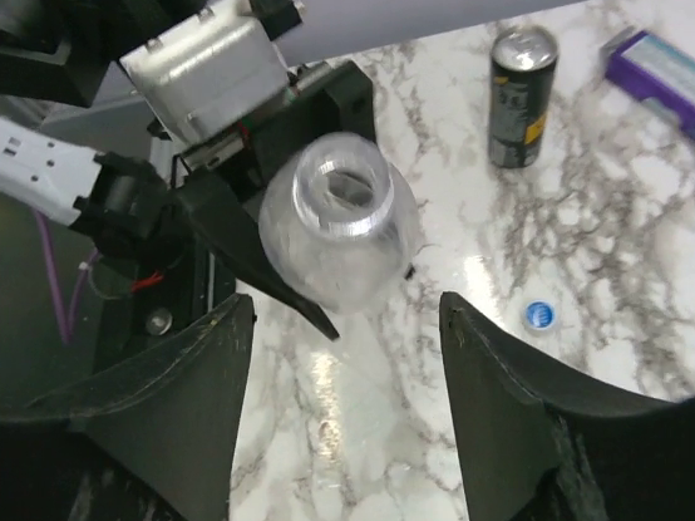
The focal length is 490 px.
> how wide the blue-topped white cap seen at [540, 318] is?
3.0 cm
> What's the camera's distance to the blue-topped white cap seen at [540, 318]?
44.7 cm
